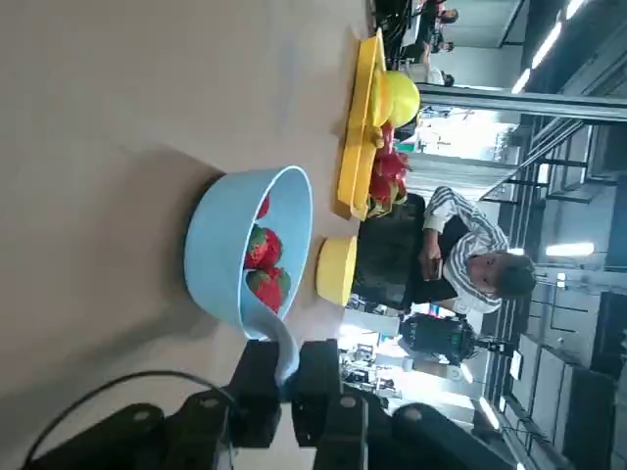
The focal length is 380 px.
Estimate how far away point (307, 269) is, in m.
0.54
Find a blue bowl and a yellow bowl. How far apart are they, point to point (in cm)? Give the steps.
Blue bowl: pixel (222, 219), depth ≈ 21.1 cm
Yellow bowl: pixel (338, 254), depth ≈ 58.2 cm
Difference in the image plane ≈ 9.2 cm
Depth difference = 58.2 - 21.1 = 37.1 cm
Straight-line distance = √(difference in the image plane² + depth difference²) = √(9.2² + 37.1²) = 38.2 cm
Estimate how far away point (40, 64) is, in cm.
12.8
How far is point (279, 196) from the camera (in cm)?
29.3
